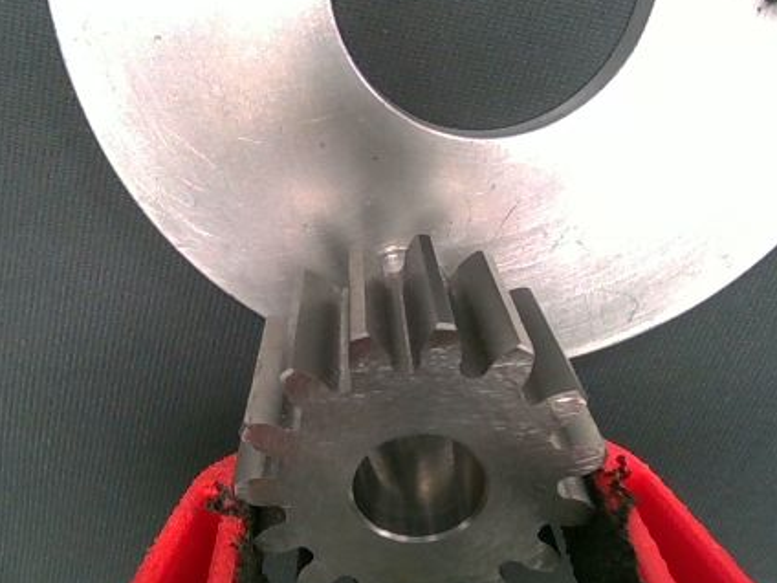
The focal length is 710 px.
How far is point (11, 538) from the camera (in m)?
0.153
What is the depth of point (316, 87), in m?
0.110
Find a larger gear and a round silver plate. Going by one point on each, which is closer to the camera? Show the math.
Larger gear: at (420, 431), depth ≈ 7.7 cm
Round silver plate: at (623, 206), depth ≈ 11.7 cm
Compare the depths: 7.7 < 11.7
Closer: larger gear
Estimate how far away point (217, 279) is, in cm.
12.3
